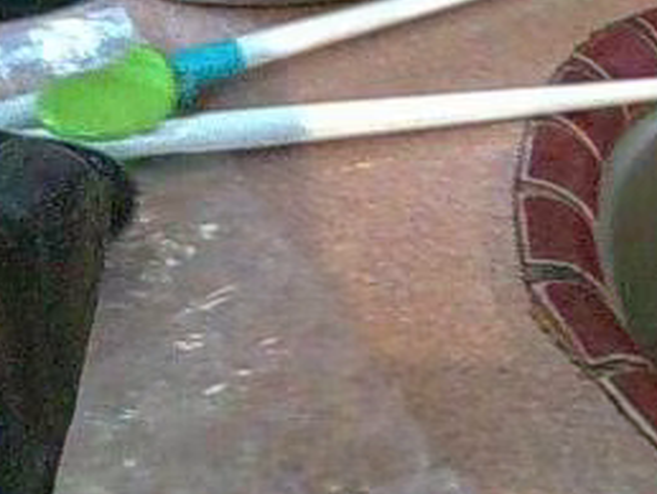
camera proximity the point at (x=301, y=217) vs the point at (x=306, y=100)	The point at (x=301, y=217).
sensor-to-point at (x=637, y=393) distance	14.9 centimeters.
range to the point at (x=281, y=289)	17.2 centimeters.
